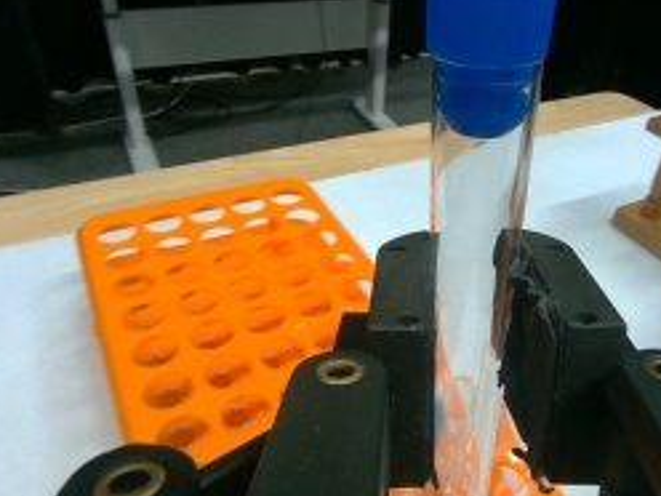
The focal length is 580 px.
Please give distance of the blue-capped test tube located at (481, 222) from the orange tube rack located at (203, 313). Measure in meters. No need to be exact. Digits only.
0.21
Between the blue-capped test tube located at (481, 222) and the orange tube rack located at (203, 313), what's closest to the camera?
blue-capped test tube
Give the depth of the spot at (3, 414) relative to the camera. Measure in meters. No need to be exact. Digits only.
0.28
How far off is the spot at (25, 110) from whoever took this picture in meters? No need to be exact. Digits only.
1.58
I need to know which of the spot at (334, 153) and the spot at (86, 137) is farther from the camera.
spot at (86, 137)
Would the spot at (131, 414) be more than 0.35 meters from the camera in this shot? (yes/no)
no
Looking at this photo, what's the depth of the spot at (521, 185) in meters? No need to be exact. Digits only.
0.07
